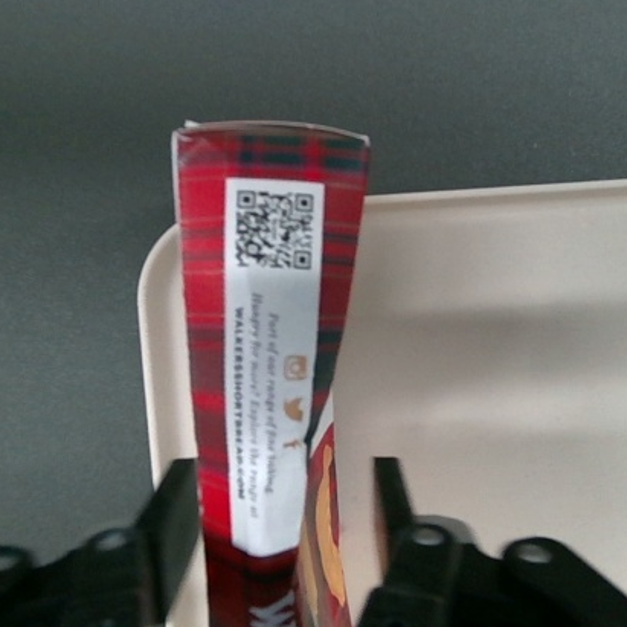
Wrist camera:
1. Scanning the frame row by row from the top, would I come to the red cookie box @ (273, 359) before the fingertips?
Yes.
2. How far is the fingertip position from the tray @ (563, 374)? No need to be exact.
~0.14 m.
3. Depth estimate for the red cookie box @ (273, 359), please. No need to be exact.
~0.11 m.
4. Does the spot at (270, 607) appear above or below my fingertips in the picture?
Below.
